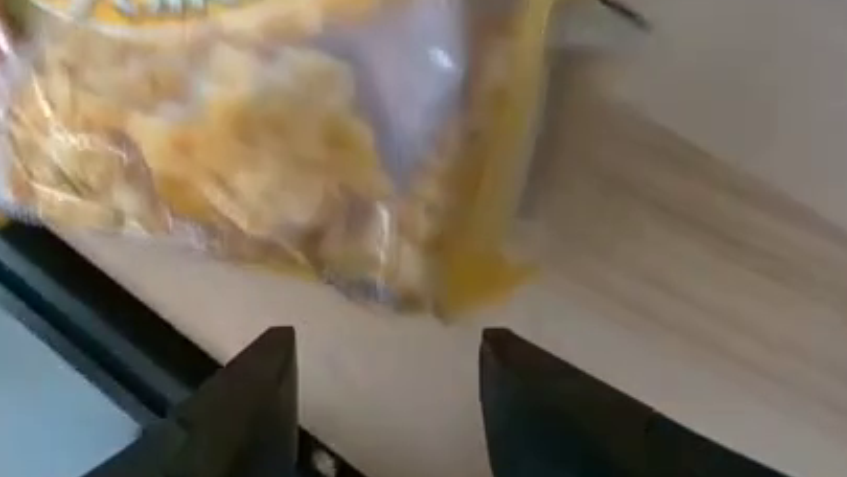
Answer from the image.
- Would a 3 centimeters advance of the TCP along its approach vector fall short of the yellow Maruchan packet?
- no
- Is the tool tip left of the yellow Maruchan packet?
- no
